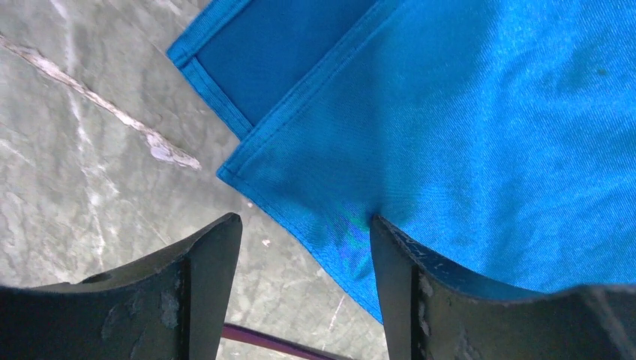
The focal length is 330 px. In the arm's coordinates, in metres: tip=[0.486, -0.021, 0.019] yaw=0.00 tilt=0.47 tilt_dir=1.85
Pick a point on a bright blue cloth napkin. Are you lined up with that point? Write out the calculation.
Bright blue cloth napkin: pixel (433, 112)
Going straight down, the gripper lands at: (305, 213)
Error right in the picture: about 0.051 m
Error up in the picture: about 0.050 m
Picture right, in the arm's axes = (cos(yaw), sin(yaw)) = (cos(0.00), sin(0.00)) = (1.000, 0.000)
Picture up, in the arm's axes = (-sin(yaw), cos(yaw)) = (0.000, 1.000)
Move = error right * picture right + error up * picture up = 0.051 * (1.000, 0.000) + 0.050 * (0.000, 1.000) = (0.051, 0.050) m
Target = tip + move = (0.486, -0.021) + (0.051, 0.050) = (0.537, 0.029) m
Distance to move = sqrt(0.051^2 + 0.050^2) = 0.071 m
Lined up (within 0.02 m)? 0.071 >= 0.02, so no
